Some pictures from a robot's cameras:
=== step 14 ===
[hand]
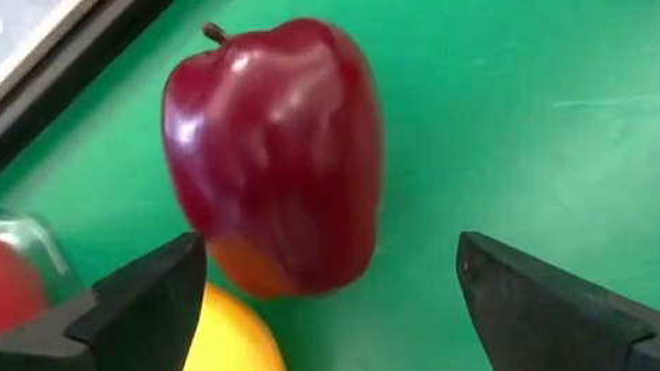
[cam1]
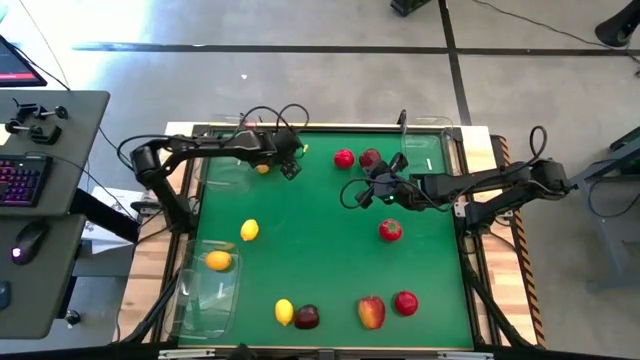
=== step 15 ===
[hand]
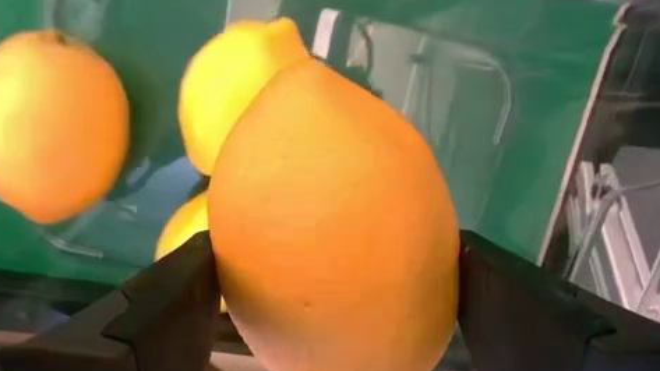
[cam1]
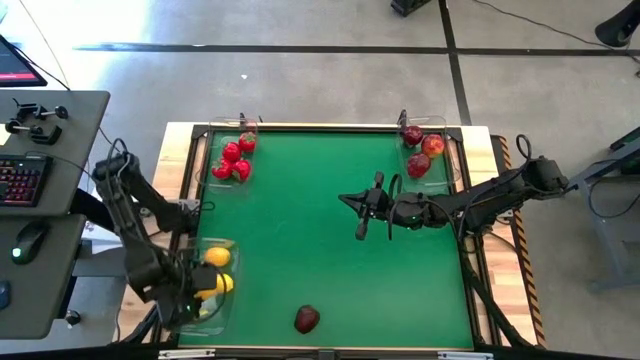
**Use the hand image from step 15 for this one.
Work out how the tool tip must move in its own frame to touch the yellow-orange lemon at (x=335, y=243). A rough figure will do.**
left by 0 cm, then up by 2 cm, then back by 2 cm

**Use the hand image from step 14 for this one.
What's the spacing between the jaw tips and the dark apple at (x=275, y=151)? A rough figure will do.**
roughly 3 cm

